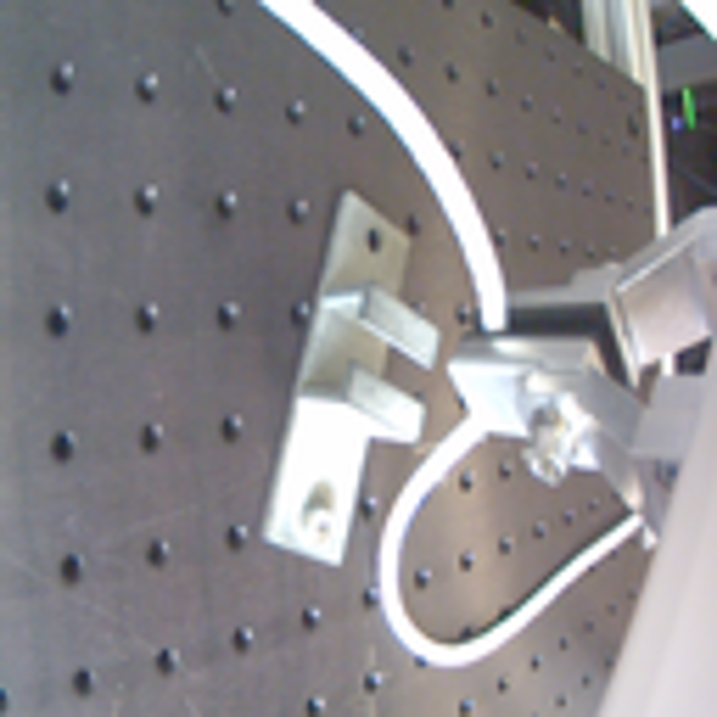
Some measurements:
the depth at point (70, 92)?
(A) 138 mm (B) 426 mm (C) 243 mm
A
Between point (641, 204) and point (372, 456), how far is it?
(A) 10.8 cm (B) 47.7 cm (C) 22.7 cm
C
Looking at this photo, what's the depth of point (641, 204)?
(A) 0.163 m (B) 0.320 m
B
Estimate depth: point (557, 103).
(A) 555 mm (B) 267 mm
B
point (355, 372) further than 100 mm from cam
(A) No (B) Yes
B
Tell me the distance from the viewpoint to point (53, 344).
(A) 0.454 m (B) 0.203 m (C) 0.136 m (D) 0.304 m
C
